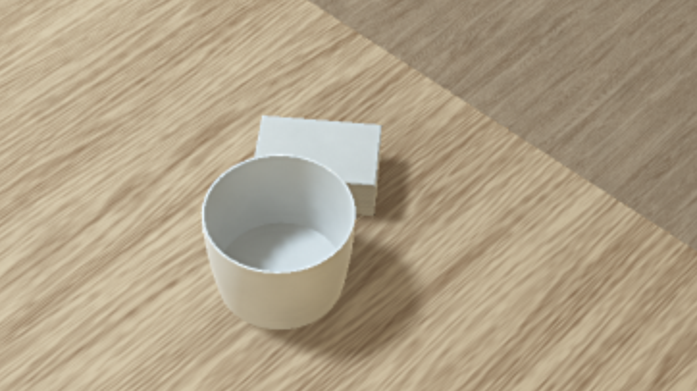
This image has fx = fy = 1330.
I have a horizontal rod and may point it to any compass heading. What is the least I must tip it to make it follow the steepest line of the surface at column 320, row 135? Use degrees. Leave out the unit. 0
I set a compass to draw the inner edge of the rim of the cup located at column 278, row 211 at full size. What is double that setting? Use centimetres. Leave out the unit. 9.4
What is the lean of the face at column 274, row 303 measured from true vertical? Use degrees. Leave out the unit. 5
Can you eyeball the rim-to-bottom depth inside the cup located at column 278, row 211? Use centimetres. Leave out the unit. 6.3
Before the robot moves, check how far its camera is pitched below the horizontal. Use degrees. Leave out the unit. 50
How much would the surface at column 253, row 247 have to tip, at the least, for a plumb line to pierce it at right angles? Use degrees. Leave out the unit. 0
